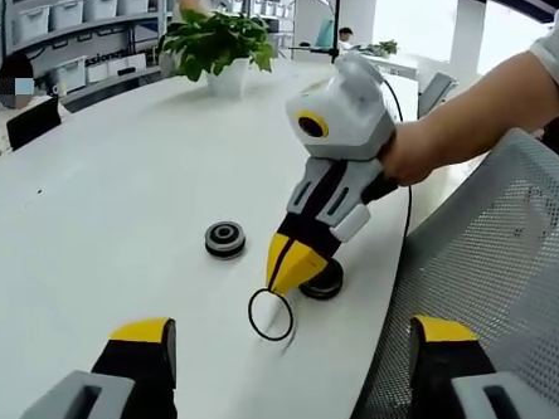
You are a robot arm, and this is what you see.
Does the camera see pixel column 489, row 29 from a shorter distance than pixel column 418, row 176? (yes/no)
no

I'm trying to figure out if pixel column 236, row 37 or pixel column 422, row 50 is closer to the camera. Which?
pixel column 236, row 37

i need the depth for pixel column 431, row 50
13 ft

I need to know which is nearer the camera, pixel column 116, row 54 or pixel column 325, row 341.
pixel column 325, row 341

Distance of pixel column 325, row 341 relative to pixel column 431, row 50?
18 ft

